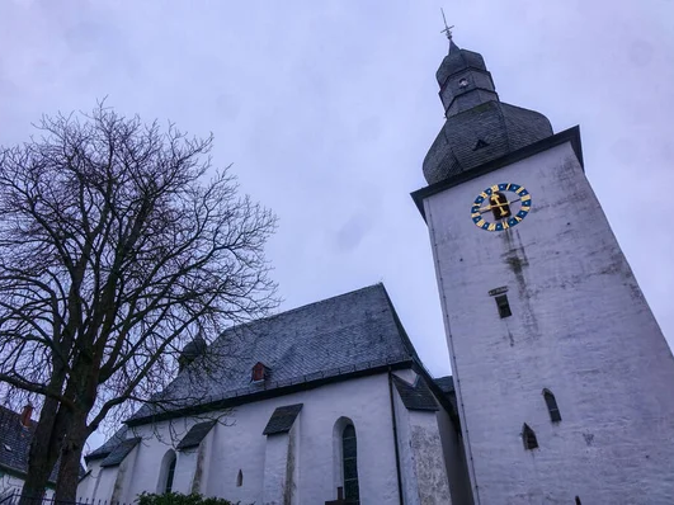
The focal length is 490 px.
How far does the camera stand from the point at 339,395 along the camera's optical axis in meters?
14.0

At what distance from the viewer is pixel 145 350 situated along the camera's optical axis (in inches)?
357

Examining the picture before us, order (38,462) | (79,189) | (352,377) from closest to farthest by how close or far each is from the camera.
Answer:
(38,462), (79,189), (352,377)

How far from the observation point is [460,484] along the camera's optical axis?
1406 cm

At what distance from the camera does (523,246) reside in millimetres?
14279

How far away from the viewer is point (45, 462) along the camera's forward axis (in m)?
7.55

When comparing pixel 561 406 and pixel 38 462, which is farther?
pixel 561 406

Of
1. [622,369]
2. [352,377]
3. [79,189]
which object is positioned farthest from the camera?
[352,377]

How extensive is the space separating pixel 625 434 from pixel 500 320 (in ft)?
12.8

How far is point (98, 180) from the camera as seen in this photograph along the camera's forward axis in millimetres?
9175

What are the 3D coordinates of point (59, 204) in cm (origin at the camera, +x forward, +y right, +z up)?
(877, -508, 87)

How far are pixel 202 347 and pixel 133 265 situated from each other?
2.04m

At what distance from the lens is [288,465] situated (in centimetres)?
1292

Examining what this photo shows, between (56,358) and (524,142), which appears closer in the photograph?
(56,358)

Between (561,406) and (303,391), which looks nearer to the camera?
(561,406)

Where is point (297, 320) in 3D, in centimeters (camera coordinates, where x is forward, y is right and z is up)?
(1907, -155, -266)

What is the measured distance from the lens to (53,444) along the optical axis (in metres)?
7.64

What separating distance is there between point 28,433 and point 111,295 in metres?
21.7

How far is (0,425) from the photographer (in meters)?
7.55

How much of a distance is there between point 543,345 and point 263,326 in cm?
1125

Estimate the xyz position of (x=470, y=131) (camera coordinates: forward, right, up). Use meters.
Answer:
(17.79, 4.80, 4.37)

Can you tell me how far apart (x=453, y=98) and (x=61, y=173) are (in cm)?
1578

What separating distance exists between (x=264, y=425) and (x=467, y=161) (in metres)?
11.0
